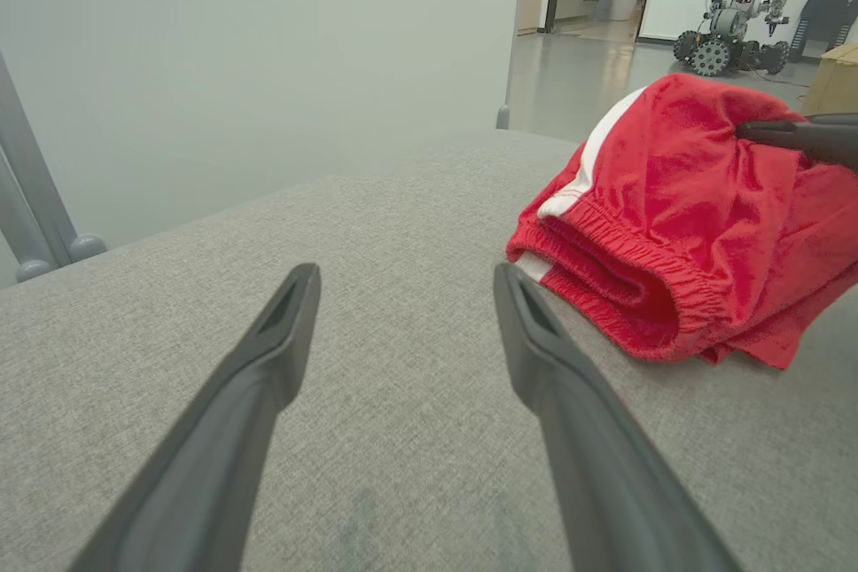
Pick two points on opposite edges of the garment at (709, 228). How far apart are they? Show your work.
Actual span ≈ 14.6 cm
Endpoints: (591, 135), (819, 314)
Apparent span = √((819 - 591)² + (314 - 135)²) = 290 px
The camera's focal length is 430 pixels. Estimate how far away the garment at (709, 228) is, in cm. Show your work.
Distance = focal length · actual span / apparent span = 430 · 14.6 / 290 = 21.6 cm
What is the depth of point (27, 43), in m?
0.465
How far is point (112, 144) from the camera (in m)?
0.566
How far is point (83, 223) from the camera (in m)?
0.579
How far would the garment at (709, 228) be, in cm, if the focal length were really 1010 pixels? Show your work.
Distance = focal length · actual span / apparent span = 1010 · 14.6 / 290 = 50.8 cm
